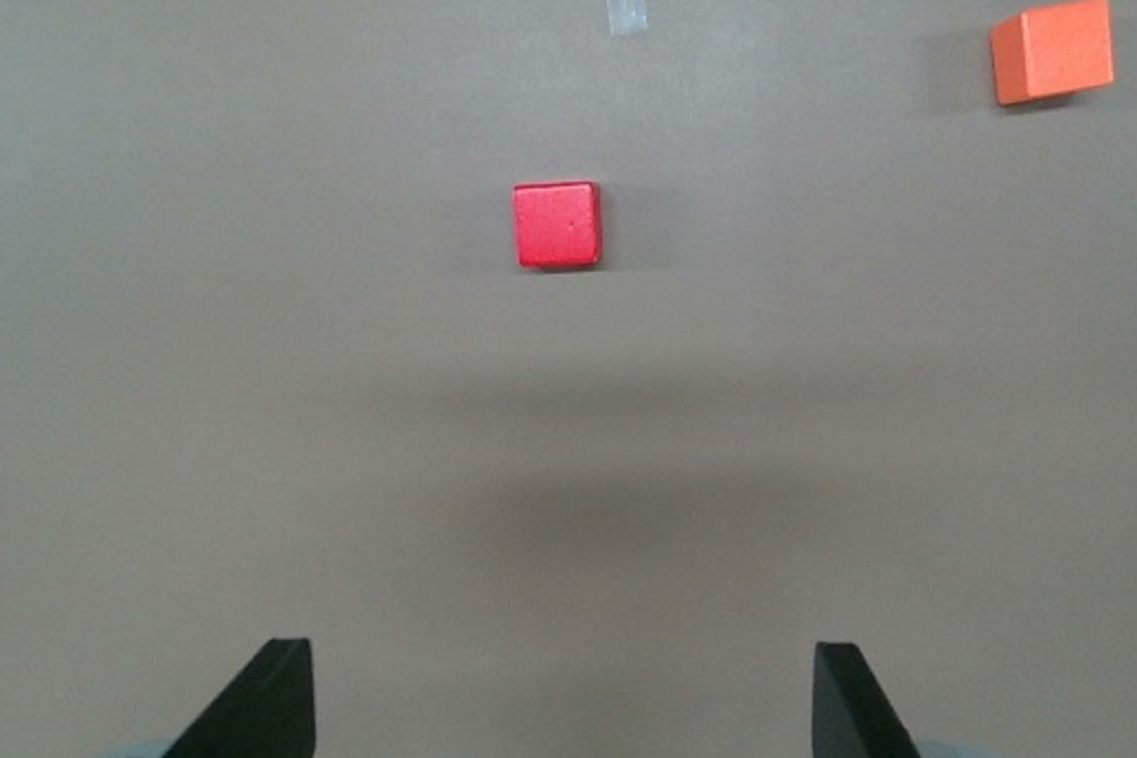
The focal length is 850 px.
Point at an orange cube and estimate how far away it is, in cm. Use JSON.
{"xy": [1054, 51], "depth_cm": 49.2}
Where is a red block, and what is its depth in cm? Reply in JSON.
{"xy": [557, 211], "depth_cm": 52.0}
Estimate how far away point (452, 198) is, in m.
0.565
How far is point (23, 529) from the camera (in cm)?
61.6
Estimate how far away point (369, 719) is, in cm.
62.9
